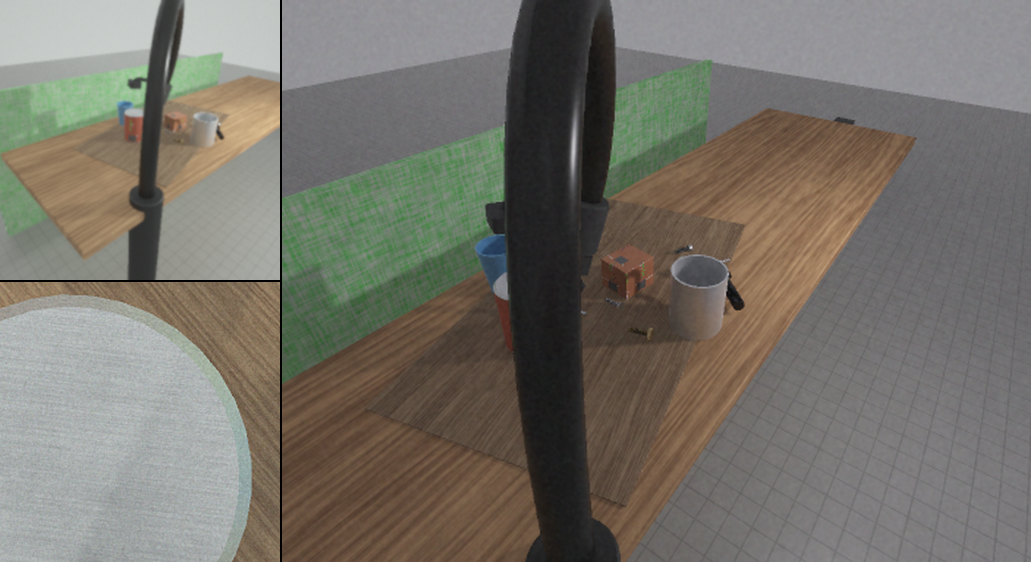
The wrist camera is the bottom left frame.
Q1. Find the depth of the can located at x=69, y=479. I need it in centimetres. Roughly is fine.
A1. 8

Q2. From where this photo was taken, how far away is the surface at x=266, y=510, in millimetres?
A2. 200

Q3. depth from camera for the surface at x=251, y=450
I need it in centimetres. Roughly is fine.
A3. 20

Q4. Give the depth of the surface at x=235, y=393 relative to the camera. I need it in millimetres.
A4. 203

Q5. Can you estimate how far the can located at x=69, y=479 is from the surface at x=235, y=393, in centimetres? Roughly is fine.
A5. 13

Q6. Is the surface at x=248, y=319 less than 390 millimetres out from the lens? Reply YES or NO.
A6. YES

